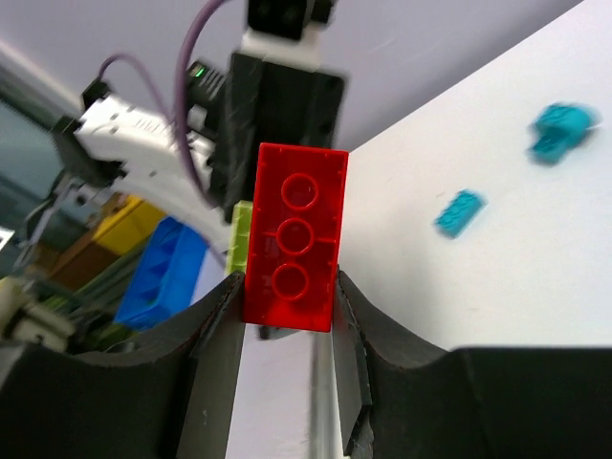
* **approx. length of the red lego:** 6.4 centimetres
* **required jaw opening for the red lego:** 3.1 centimetres
